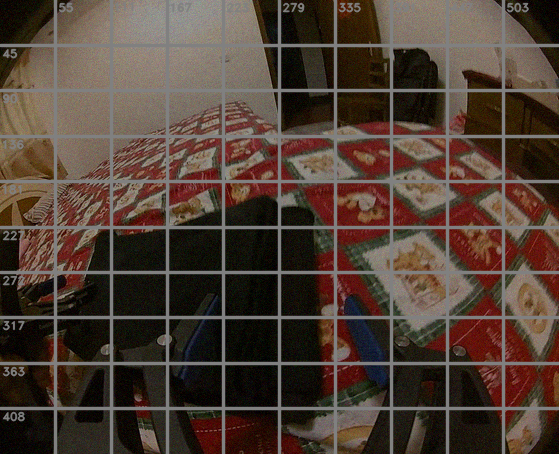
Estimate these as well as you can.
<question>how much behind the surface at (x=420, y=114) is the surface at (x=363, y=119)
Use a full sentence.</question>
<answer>The depth of the surface at (x=363, y=119) exceeds that of the surface at (x=420, y=114) by 18.8 inches.</answer>
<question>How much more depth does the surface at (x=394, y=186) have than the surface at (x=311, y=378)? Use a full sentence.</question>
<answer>The depth offset of the surface at (x=394, y=186) relative to the surface at (x=311, y=378) is 5.3 inches.</answer>
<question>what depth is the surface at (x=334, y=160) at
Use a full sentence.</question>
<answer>Seen from the camera, the surface at (x=334, y=160) lies at a depth of 11.0 inches.</answer>
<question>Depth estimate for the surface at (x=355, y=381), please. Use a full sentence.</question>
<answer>The surface at (x=355, y=381) appears at a camera distance of 3.6 inches.</answer>
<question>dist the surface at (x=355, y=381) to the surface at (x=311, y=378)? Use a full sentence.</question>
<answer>The 3D distance between the surface at (x=355, y=381) and the surface at (x=311, y=378) comes to 1.0 inches.</answer>
